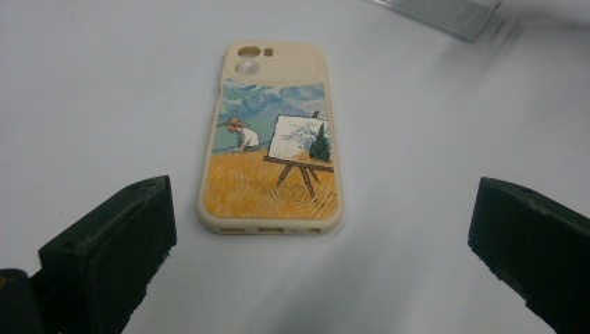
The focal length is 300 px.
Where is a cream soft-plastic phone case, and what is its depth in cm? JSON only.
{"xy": [272, 189], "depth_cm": 17.2}
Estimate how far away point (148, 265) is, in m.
0.073
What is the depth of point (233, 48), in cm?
25.2
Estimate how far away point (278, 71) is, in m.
0.237
